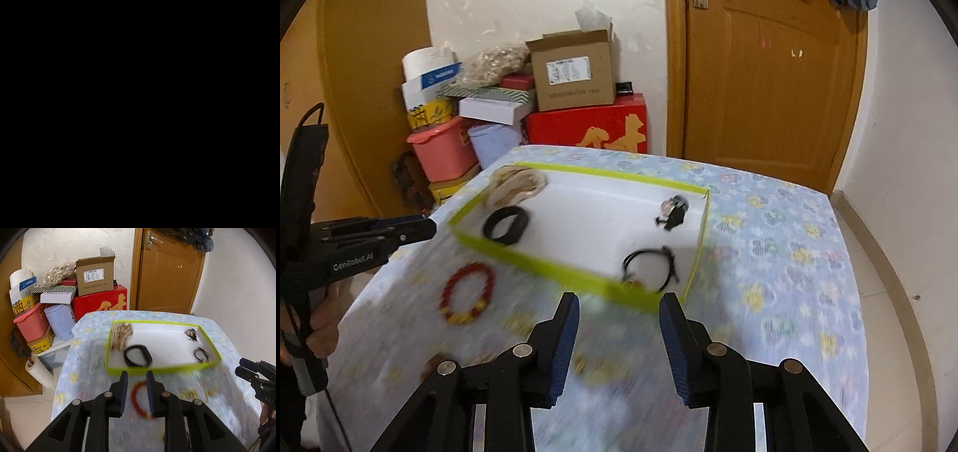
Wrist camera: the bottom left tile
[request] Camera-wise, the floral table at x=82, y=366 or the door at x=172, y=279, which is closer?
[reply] the floral table
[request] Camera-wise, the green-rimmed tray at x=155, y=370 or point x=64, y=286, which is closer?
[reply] the green-rimmed tray at x=155, y=370
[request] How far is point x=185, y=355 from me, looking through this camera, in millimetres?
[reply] around 254 mm
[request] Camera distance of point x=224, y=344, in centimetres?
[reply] around 30.7 cm
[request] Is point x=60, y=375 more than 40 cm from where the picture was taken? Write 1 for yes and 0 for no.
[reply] 0
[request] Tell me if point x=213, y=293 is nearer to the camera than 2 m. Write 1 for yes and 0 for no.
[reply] 1
